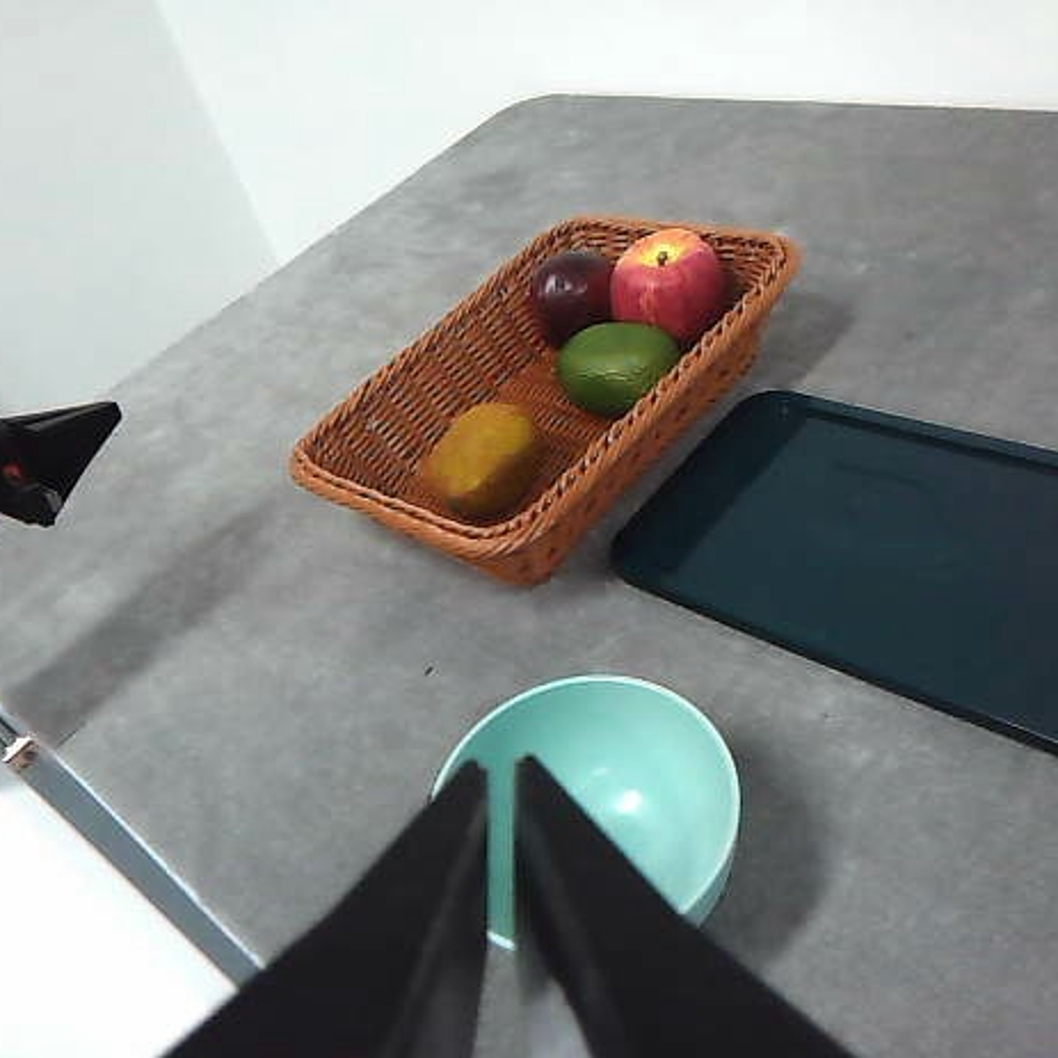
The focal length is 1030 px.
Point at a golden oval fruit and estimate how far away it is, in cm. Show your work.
Position in the image: (483, 458)
Edges: (447, 429), (524, 490)
Size in pixels = √((524 − 447)² + (490 − 429)²) = 98 px
Physical size ≈ 5.6 cm
Depth = focal length × physical size ÷ size in pixels = 1030 × 5.6 ÷ 98 = 58.9 cm
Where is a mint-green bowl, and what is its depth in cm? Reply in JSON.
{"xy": [695, 741], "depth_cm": 39.6}
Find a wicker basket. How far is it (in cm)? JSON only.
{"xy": [403, 421], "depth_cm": 64.6}
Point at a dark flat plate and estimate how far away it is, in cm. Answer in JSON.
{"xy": [935, 560], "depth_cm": 48.7}
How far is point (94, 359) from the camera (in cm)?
151.5
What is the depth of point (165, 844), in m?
0.503
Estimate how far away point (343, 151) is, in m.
1.345
